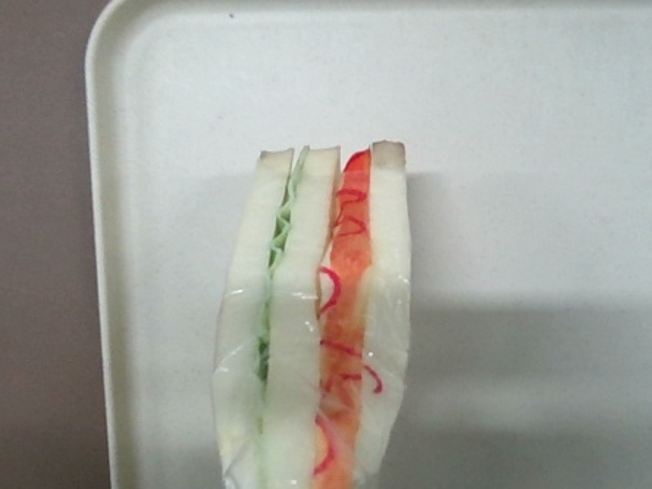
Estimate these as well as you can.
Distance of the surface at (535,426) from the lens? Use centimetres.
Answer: Around 23 centimetres.
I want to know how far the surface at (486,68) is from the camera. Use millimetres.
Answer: Around 221 millimetres.
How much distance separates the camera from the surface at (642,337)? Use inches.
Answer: Around 9 inches.
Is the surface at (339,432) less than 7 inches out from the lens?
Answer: Yes.
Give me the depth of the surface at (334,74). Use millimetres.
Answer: Around 226 millimetres.
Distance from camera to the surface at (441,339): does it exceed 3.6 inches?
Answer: Yes.
